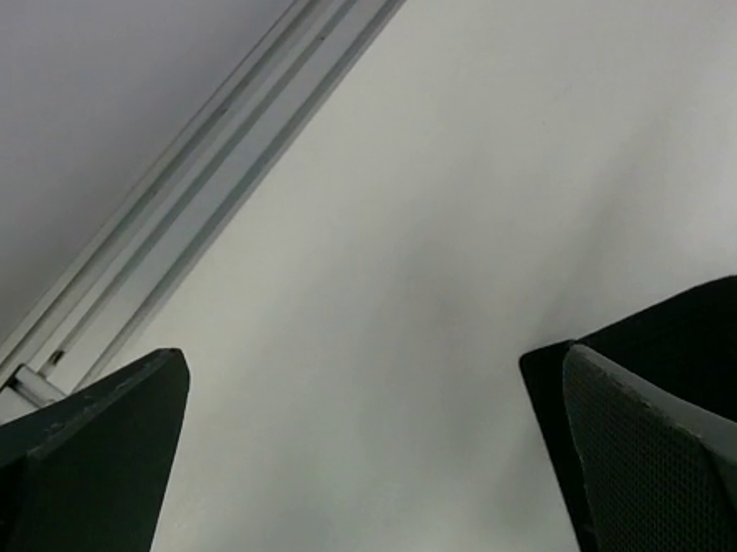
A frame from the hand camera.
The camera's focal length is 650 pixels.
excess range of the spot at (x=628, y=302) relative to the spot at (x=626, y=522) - 15.4 inches
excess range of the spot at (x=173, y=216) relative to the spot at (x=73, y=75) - 3.9 inches
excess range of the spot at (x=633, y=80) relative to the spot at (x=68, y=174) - 3.8 inches
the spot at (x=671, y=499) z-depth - 3.6 inches
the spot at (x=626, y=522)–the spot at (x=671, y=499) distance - 0.7 inches
